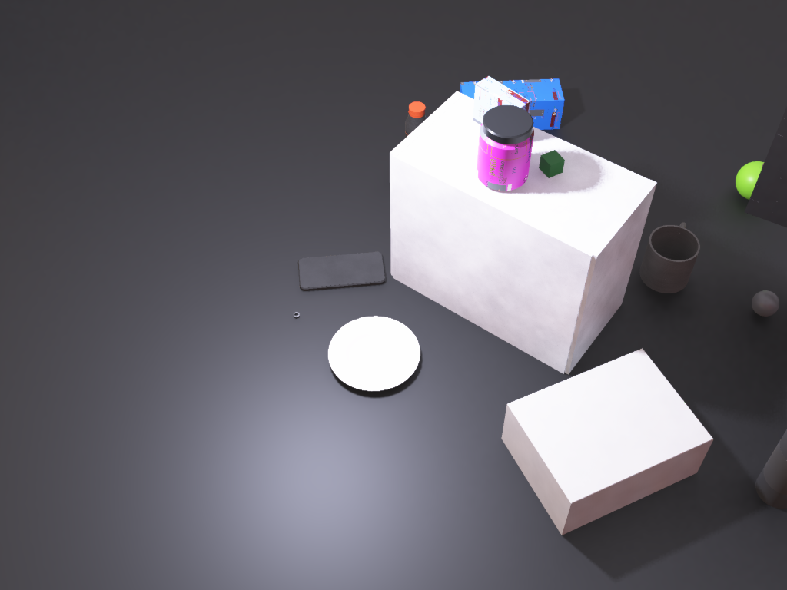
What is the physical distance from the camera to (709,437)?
1.328 metres

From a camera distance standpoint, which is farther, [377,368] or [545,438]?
[377,368]

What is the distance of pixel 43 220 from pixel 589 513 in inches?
42.68

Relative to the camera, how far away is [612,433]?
1.332 m

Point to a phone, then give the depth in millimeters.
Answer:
[341, 271], 1640 millimeters

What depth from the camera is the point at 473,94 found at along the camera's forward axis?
183.7 centimetres

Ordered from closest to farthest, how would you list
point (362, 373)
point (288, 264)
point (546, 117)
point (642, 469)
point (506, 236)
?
1. point (642, 469)
2. point (506, 236)
3. point (362, 373)
4. point (288, 264)
5. point (546, 117)

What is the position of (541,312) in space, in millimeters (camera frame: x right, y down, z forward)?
(224, 26, 1446)

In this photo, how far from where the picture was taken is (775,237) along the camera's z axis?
169.7cm

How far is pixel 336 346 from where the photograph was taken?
60.35 inches

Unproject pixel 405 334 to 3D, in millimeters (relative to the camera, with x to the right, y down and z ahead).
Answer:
(19, 64, 1548)

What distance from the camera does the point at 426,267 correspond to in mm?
1558

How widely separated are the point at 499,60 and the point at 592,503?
106.3 cm

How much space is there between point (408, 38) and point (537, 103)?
1.284 feet

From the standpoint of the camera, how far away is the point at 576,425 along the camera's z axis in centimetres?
134.0

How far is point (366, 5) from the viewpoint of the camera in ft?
7.050

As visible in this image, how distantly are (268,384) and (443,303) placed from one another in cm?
32.1

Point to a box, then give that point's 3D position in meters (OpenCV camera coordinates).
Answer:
(603, 439), at (0.291, 0.201, 1.326)

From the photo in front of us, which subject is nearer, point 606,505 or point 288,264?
point 606,505
